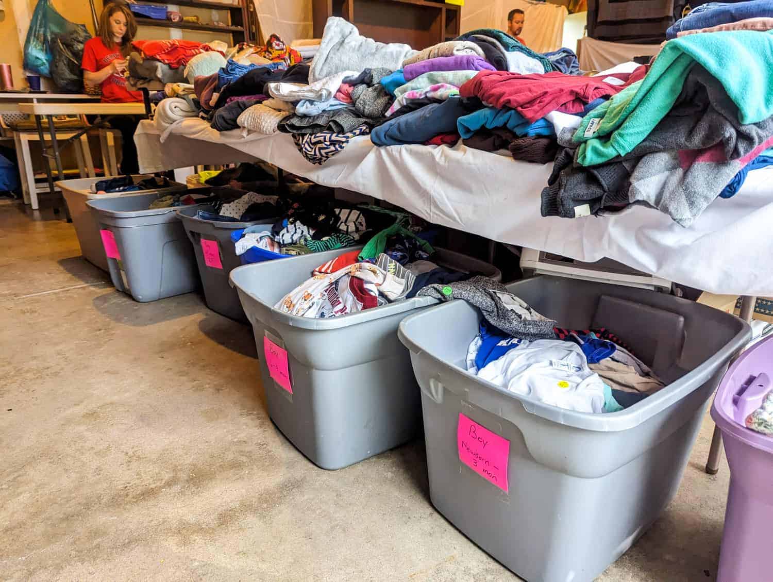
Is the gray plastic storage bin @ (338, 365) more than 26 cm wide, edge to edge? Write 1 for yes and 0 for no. 1
